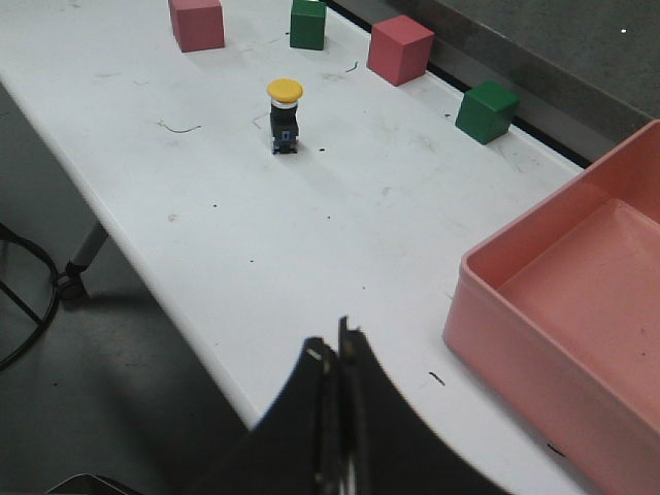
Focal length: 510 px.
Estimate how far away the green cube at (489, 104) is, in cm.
59.6
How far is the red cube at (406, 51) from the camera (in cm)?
69.5
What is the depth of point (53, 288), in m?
1.263
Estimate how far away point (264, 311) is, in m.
0.446
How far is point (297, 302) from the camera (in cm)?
45.5
